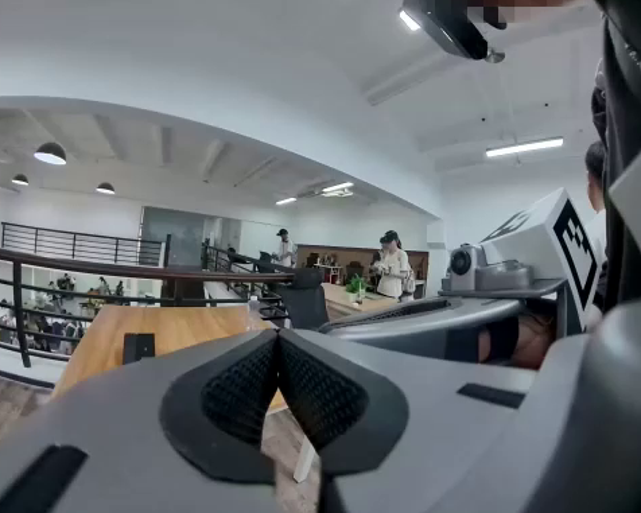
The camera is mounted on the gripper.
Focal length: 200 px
### Answer this for the image: the spot at (107, 255) closer to the camera than the spot at (325, 43)? Write 1 for yes and 0 for no.
0

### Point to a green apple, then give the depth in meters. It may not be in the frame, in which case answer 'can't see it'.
can't see it

### What distance separates the wooden table at pixel (174, 335) from the camera? Measure in meters. It may not be in the frame, in which case answer 'can't see it'.
0.80

